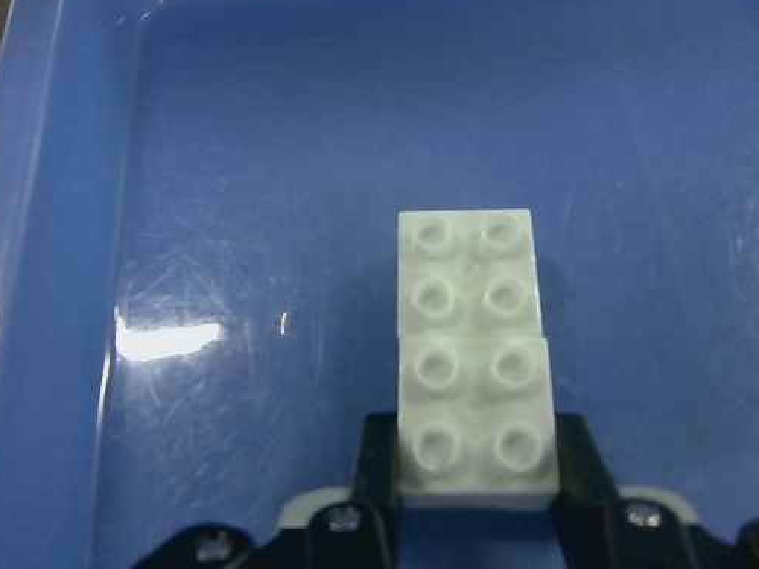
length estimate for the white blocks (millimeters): 65
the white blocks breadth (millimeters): 31
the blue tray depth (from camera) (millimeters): 171
